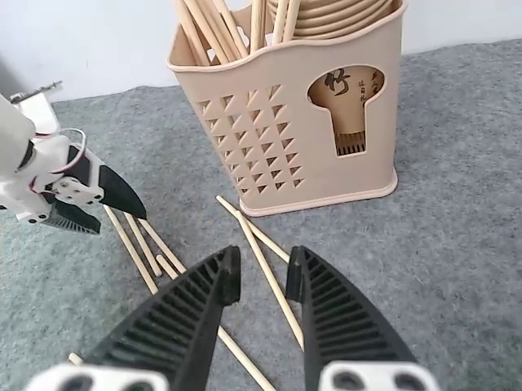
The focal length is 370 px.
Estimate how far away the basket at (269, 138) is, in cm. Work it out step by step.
Real span ≈ 13.2 cm
Opposite edges: (202, 124), (396, 99)
Span in the image = √((396 − 202)² + (124 − 99)²) = 196 px
Distance = focal length × real span / span in the image = 370 × 13.2 / 196 = 24.9 cm
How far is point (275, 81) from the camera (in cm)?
22.7
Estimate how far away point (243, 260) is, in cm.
31.1
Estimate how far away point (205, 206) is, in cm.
36.0
